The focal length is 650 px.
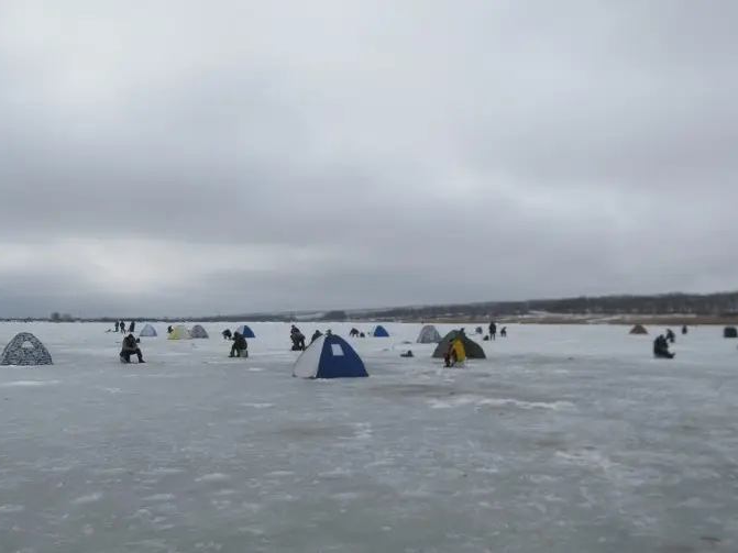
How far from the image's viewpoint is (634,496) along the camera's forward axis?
753 cm

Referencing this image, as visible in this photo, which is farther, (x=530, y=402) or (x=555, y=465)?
(x=530, y=402)

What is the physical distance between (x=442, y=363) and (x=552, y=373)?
621 centimetres

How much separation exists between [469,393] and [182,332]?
155ft

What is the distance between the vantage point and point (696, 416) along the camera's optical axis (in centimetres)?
1386

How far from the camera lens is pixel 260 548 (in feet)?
19.1

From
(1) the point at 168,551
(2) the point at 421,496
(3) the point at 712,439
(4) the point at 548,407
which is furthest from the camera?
(4) the point at 548,407

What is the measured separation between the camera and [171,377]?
23137 millimetres

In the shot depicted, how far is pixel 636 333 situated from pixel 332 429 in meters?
66.7

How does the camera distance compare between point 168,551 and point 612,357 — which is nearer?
point 168,551

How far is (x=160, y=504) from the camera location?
724 centimetres

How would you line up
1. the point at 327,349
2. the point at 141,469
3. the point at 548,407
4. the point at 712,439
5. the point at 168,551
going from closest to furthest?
the point at 168,551 → the point at 141,469 → the point at 712,439 → the point at 548,407 → the point at 327,349

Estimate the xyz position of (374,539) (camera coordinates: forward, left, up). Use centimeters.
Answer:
(605, -5, -243)

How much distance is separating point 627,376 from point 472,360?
9403 mm

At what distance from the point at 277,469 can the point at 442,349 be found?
919 inches

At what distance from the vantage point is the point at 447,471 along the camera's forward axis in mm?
8853

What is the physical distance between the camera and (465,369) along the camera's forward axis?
26091 millimetres

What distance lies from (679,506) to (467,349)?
83.4ft

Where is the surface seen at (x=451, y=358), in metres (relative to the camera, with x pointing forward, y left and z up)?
(27.58, -3.49, -3.50)

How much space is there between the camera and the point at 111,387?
65.2 ft

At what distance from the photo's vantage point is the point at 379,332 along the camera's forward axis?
69.4 metres

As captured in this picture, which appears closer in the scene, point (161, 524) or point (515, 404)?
point (161, 524)

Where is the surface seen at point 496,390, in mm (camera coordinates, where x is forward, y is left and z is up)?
(18703, -3664, -3291)
